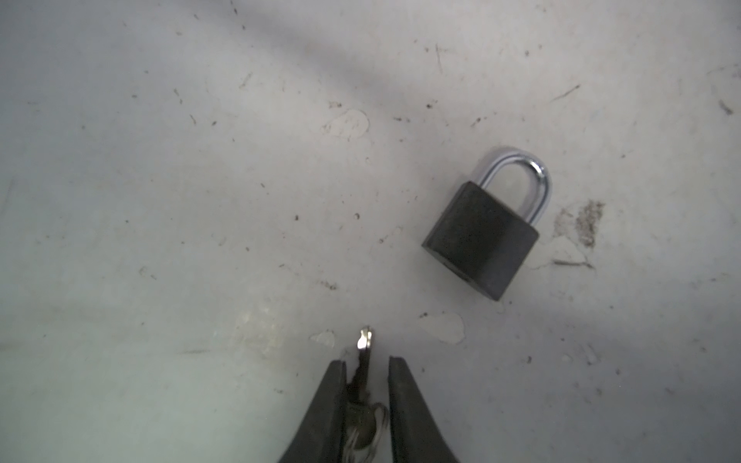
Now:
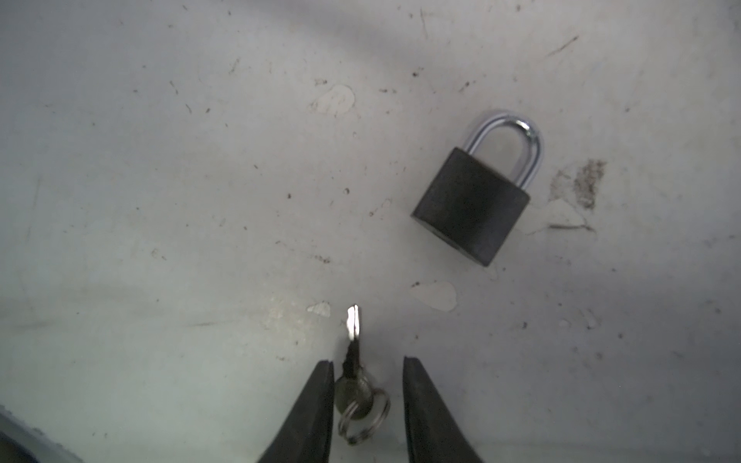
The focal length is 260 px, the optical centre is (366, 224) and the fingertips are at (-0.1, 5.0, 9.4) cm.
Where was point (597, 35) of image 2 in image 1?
[597, 85]
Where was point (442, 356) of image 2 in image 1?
[448, 389]
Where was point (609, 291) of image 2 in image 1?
[607, 327]
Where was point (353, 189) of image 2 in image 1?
[364, 215]
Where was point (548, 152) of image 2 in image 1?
[553, 191]
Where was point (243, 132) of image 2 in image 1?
[251, 148]
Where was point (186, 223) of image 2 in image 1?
[182, 240]
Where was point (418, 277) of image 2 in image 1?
[426, 308]
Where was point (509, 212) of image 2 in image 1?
[519, 248]
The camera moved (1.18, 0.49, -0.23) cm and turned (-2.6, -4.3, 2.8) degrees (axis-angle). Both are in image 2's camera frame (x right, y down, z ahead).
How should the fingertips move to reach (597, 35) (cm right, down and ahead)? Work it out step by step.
In image 1: (597, 85)
Lens distortion: small
Without the rotation = (597, 85) rotated by (2.6, 4.3, -2.8) degrees = (634, 45)
Disparity in x = 634 - 597 = 37 px
Pixels from centre = 634 - 366 = 268 px
Depth = (focal length · move right - pixels from centre · move ahead) / disparity = (260 · 1.18 - 268 · (-0.23)) / 37 = (306.8 - (-61.64)) / 37 = 368.44 / 37 = 10.0 cm
Right of the camera ≈ 8.9 cm
Down from the camera ≈ -6.8 cm
Offset = (right, down, depth) - fingertips = (8.9, -6.8, 10.0) - (-0.1, 5.0, 9.4) = (9.0, -11.8, 0.6) cm
Between the fingers? no
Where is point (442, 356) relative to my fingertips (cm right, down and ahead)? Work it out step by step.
In image 1: (448, 389)
Lens distortion: small
Without the rotation = (448, 389) rotated by (2.6, 4.3, -2.8) degrees = (475, 373)
Disparity in x = 475 - 442 = 33 px
Pixels from centre = 475 - 366 = 109 px
Depth = (focal length · move right - pixels from centre · move ahead) / disparity = (260 · 1.18 - 109 · (-0.23)) / 33 = (306.8 - (-25.07)) / 33 = 331.87 / 33 = 10.1 cm
Right of the camera ≈ 3.0 cm
Down from the camera ≈ 4.8 cm
Offset = (right, down, depth) - fingertips = (3.0, 4.8, 10.1) - (-0.1, 5.0, 9.4) = (3.1, -0.2, 0.7) cm
Between the fingers? maybe
